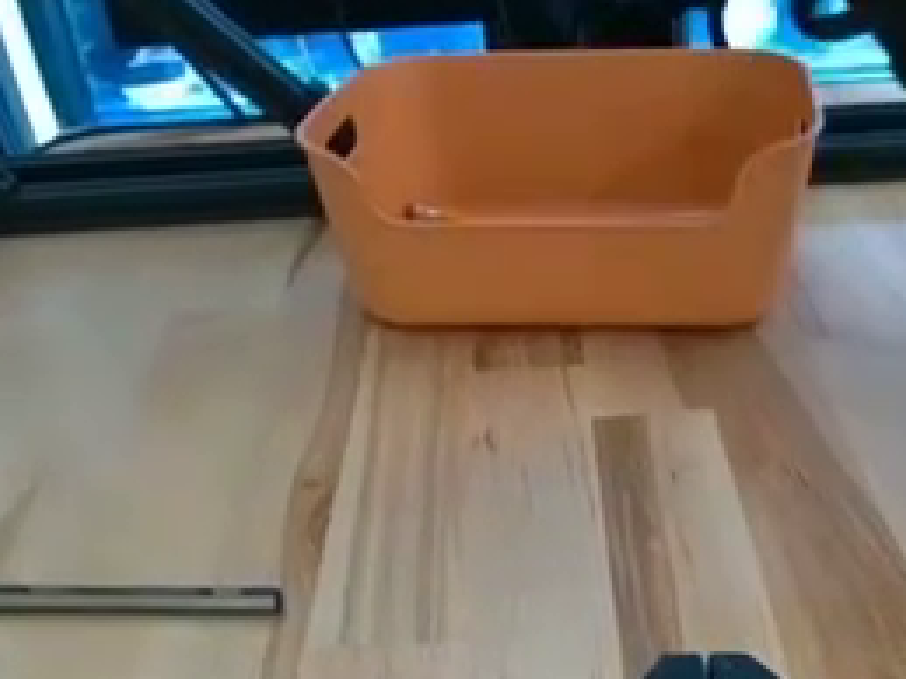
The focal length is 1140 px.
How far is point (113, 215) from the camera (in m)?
0.581
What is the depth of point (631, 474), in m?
0.383
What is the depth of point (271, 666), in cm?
31.0
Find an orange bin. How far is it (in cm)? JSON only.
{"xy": [561, 187], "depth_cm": 56.1}
